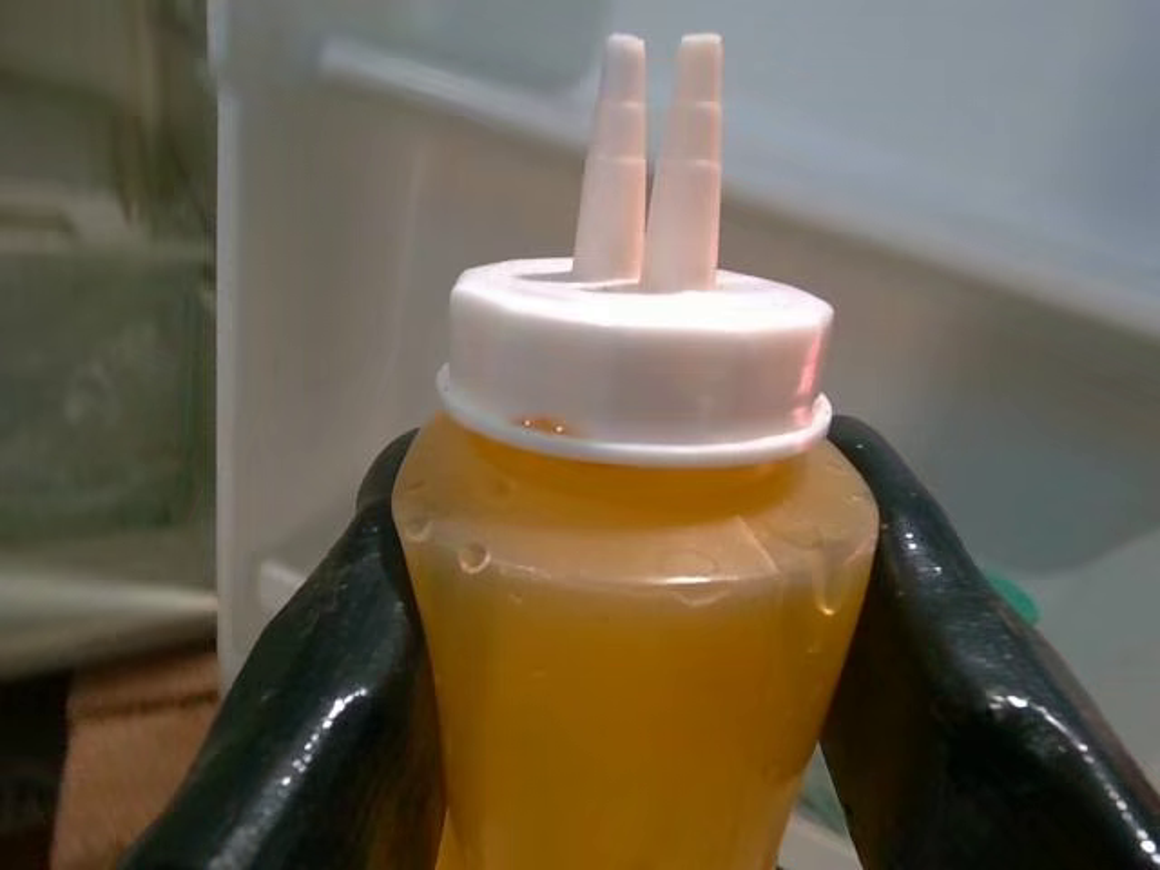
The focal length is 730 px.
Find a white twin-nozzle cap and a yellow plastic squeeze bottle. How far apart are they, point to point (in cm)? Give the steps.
White twin-nozzle cap: at (629, 352), depth ≈ 5.6 cm
Yellow plastic squeeze bottle: at (638, 530), depth ≈ 5.9 cm
Gap in the image plane ≈ 1.4 cm
Depth gap = 5.9 − 5.6 = 0.3 cm
Distance = √(gap in the image plane² + depth gap²) = √(1.4² + 0.3²) = 1.4 cm
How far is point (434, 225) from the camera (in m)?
0.301
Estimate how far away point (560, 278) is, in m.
0.067
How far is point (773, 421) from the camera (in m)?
0.061
